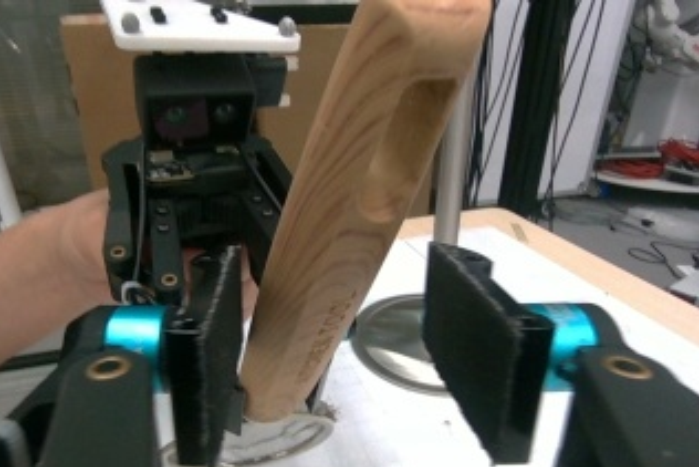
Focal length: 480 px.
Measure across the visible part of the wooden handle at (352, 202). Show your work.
Actual size ≈ 2.2 cm
Opposite edges: (295, 179), (401, 222)
Apparent size = √((401 - 295)² + (222 - 179)²) = 114 px
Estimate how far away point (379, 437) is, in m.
0.33
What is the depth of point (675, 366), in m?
0.38
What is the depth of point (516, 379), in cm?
7.6
